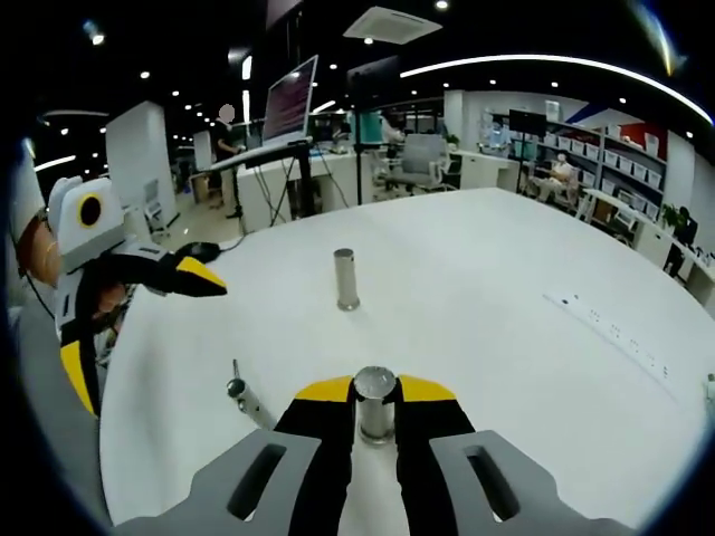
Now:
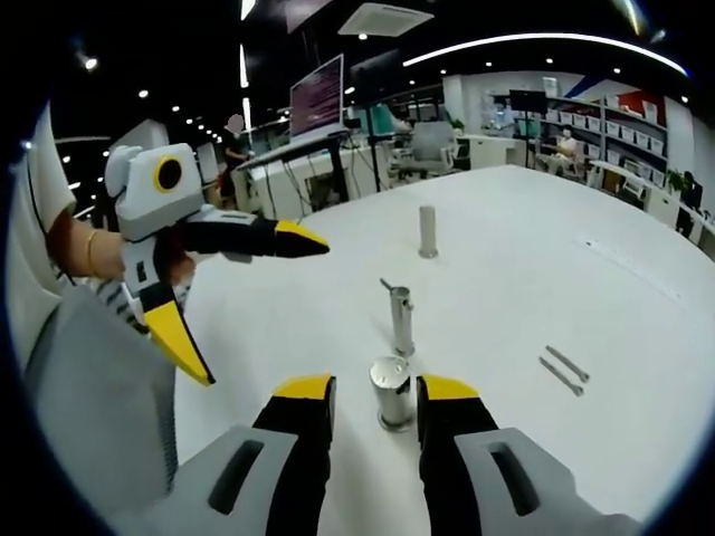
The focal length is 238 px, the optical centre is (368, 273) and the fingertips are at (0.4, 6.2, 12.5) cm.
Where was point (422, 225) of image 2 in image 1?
[339, 274]
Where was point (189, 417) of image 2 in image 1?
[117, 451]
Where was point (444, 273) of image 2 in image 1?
[369, 325]
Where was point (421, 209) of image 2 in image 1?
[337, 255]
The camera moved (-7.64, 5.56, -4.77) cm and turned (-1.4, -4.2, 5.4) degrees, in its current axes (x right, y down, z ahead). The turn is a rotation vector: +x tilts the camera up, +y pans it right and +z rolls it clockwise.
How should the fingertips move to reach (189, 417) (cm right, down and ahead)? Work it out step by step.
Same point in image 1: (117, 451)
Lens distortion: too large to triangulate
Depth by eye ≈ 13.7 cm
Right of the camera ≈ -16.2 cm
Down from the camera ≈ 13.0 cm
Offset = (right, down, depth) - fingertips = (-16.2, 13.0, 13.7) - (0.4, 6.2, 12.5) = (-16.6, 6.8, 1.2) cm
Is that point where the fingertips would close? no
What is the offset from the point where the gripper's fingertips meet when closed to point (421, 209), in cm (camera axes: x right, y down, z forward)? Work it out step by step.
Same point in image 1: (337, 255)
Lens distortion: small
With the camera's turn undone = (337, 255) rotated by (1.4, 4.2, -5.4) degrees = (353, 251)
Disparity in x = 353 - 421 = -68 px
Pixels from centre = 353 - 368 = -15 px
Depth = (focal length * move right - pixels from centre * move ahead) / disparity = (238 * (-7.64) - (-15) * (-4.77)) / (-68) = (-1818.32 - 71.55) / (-68) = -1889.87 / (-68) = 27.8 cm
Right of the camera ≈ 6.4 cm
Down from the camera ≈ -7.8 cm
Offset = (right, down, depth) - fingertips = (6.4, -7.8, 27.8) - (0.4, 6.2, 12.5) = (6.0, -14.0, 15.3) cm
Is that point where the fingertips would close? no
